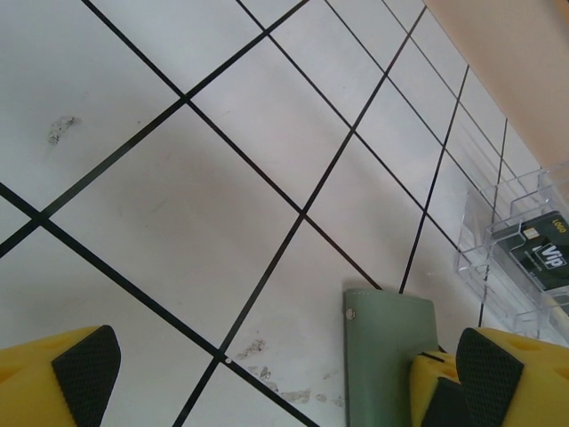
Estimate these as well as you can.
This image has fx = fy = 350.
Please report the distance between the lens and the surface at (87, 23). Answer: It's roughly 18.0 cm from the lens.
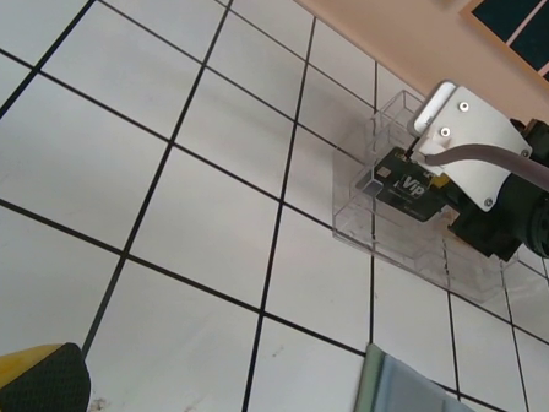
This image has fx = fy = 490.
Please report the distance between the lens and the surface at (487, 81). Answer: It's roughly 65.5 cm from the lens.
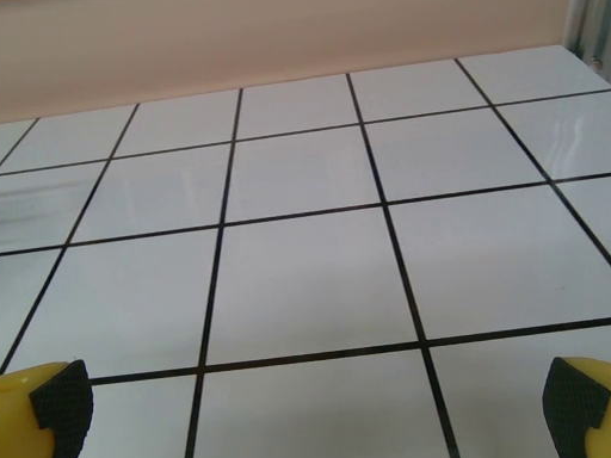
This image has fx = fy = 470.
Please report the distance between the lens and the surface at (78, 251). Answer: It's roughly 28.8 cm from the lens.
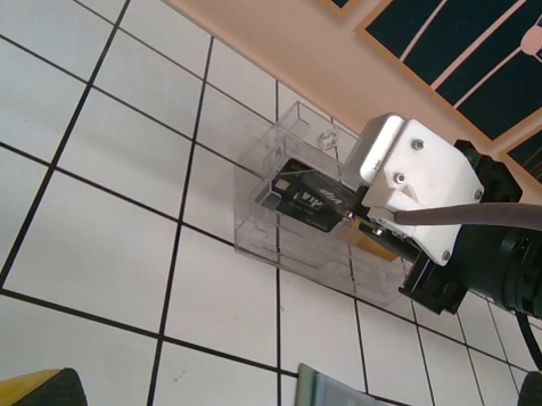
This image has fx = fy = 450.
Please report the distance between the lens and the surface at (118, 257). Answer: It's roughly 31.3 cm from the lens.
